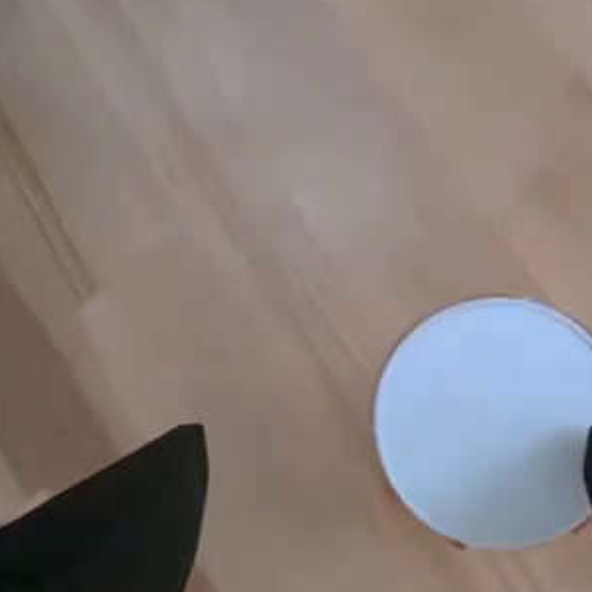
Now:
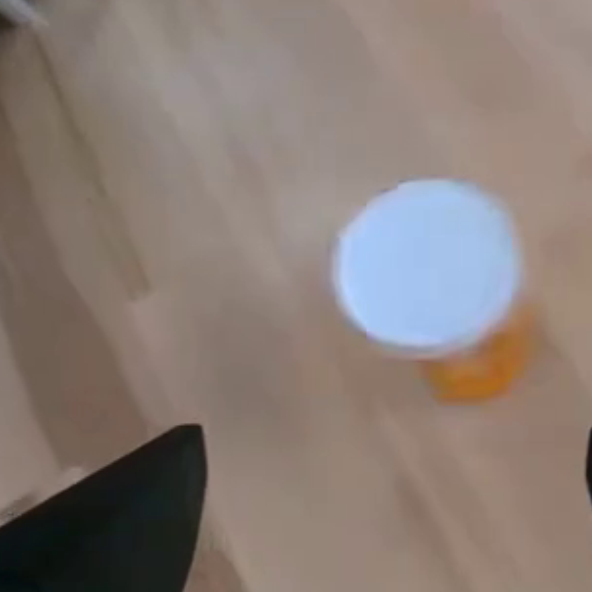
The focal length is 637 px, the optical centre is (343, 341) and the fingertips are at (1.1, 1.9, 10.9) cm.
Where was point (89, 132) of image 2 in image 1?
[19, 124]
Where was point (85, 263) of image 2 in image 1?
[29, 270]
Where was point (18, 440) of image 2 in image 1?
out of view
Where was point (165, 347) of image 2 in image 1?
[122, 355]
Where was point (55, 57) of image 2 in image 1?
out of view
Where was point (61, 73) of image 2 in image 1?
out of view
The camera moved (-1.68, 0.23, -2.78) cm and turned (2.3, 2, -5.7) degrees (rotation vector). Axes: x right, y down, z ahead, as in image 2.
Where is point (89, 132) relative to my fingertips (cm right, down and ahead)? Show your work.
Match in image 1: (19, 124)
Lens distortion: small
Without the rotation = (19, 124) rotated by (-2.3, -2, 5.7) degrees = (17, 116)
Shift in x = 17 - 89 = -72 px
Pixels from centre = 17 - 343 = -326 px
Depth = (focal length * move right - pixels from centre * move ahead) / shift = (637 * (-1.68) - (-326) * (-2.78)) / (-72) = (-1070.16 - 906.28) / (-72) = -1976.44 / (-72) = 27.5 cm
Right of the camera = (x - centre x) * depth / focal length = (89 - 343) * 27.5 / 637 = -11.0 cm
Down from the camera = (y - centre y) * depth / focal length = (132 - 341) * 27.5 / 637 = -9.0 cm
From the fingertips = (right, down, depth) - fingertips = (-11.0, -9.0, 27.5) - (1.1, 1.9, 10.9) = (-12.1, -10.9, 16.6) cm
Would closing now pinch that exact spot? no
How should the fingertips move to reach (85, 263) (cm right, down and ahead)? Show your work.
Match in image 1: (29, 270)
Lens distortion: small
Without the rotation = (29, 270) rotated by (-2.3, -2, 5.7) degrees = (10, 262)
Shift in x = 10 - 85 = -75 px
Pixels from centre = 10 - 343 = -333 px
Depth = (focal length * move right - pixels from centre * move ahead) / shift = (637 * (-1.68) - (-333) * (-2.78)) / (-75) = (-1070.16 - 925.74) / (-75) = -1995.9 / (-75) = 26.6 cm
Right of the camera = (x - centre x) * depth / focal length = (85 - 343) * 26.6 / 637 = -10.8 cm
Down from the camera = (y - centre y) * depth / focal length = (263 - 341) * 26.6 / 637 = -3.3 cm
From the fingertips = (right, down, depth) - fingertips = (-10.8, -3.3, 26.6) - (1.1, 1.9, 10.9) = (-11.9, -5.2, 15.7) cm
Would closing now pinch that exact spot? no
